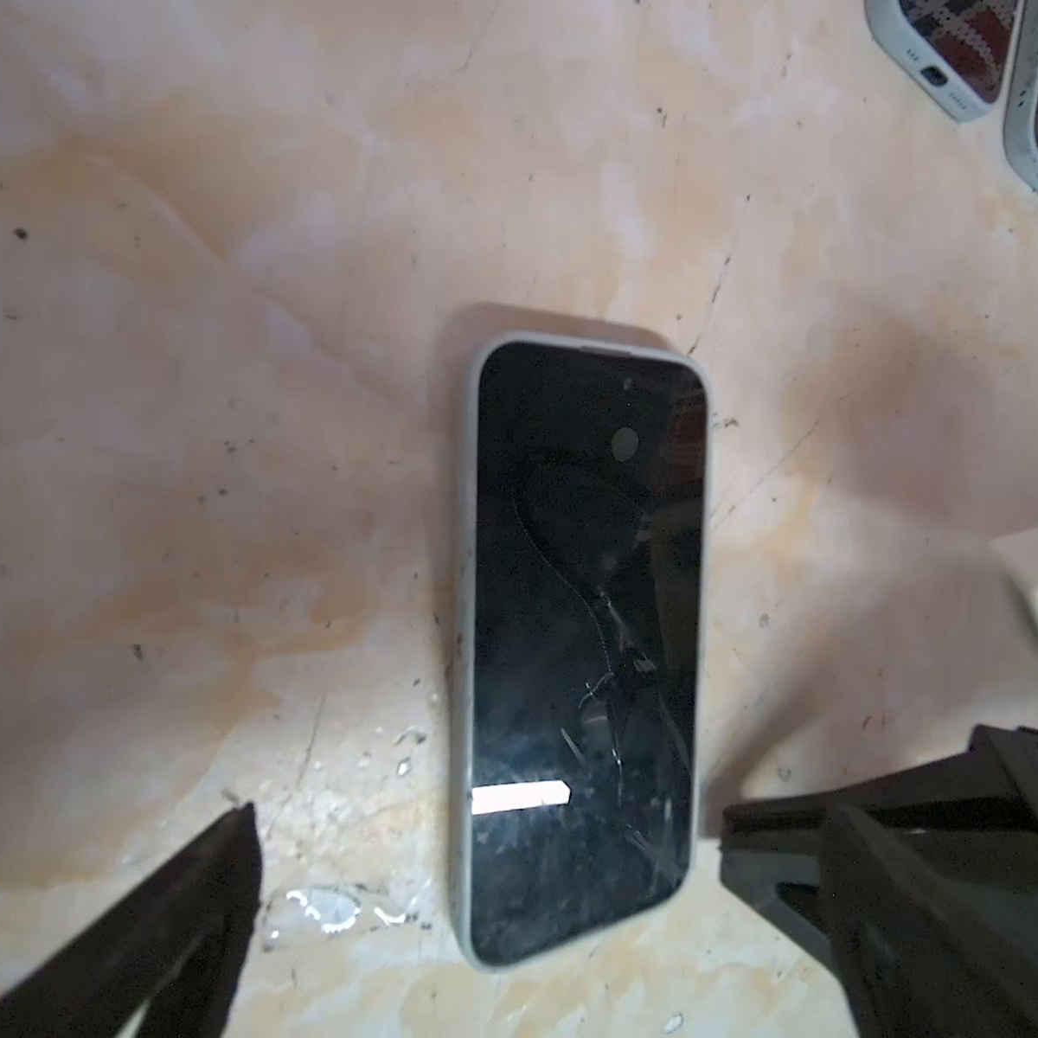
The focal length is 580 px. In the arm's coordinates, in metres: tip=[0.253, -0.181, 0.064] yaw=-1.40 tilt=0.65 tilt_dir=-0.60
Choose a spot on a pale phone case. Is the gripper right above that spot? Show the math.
Pale phone case: pixel (462, 630)
Spot straight below the gripper: (424, 726)
Gap right in the picture ≈ 0.006 m
Gap up in the picture ≈ 0.024 m
Picture right, in the arm's axes = (cos(yaw), sin(yaw)) = (cos(-1.40), sin(-1.40)) = (0.170, -0.985)
Picture up, in the arm's axes = (-sin(yaw), cos(yaw)) = (0.985, 0.170)
Move = gap right × picture right + gap up × picture up = 0.006 × (0.170, -0.985) + 0.024 × (0.985, 0.170) = (0.025, -0.002) m
Target = tip + move = (0.253, -0.181) + (0.025, -0.002) = (0.278, -0.183) m
Length of the move = √(0.025² + (-0.002)²) = 0.025 m
Lined up (within 0.02 m)? 0.025 ≥ 0.02, so no
